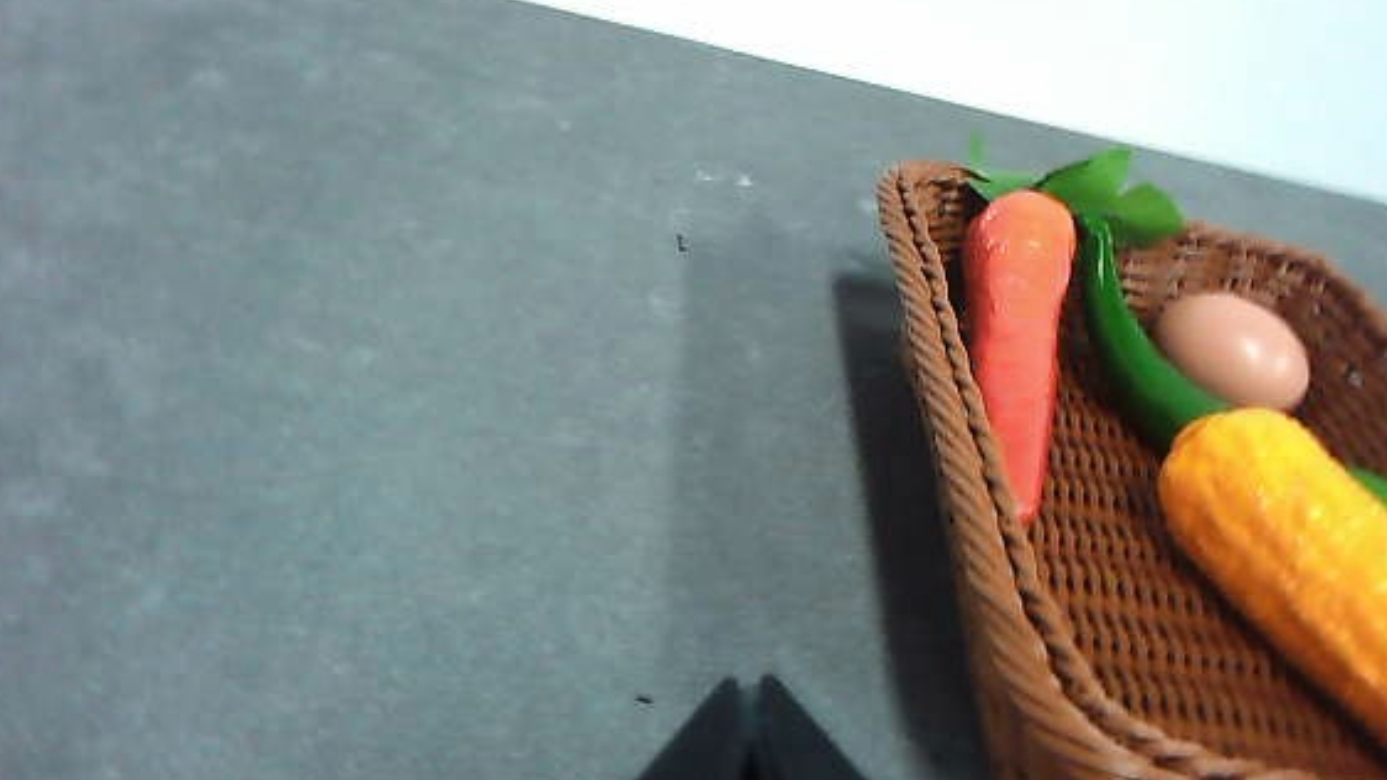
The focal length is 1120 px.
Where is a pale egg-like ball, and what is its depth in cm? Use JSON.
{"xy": [1235, 349], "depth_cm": 41.6}
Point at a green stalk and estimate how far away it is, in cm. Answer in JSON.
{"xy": [1131, 349], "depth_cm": 41.5}
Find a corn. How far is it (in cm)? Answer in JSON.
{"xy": [1348, 581], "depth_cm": 29.8}
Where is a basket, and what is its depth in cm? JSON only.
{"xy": [1064, 734], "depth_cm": 20.9}
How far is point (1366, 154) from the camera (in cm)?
76.3
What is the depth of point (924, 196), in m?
0.428
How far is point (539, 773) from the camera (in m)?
0.250
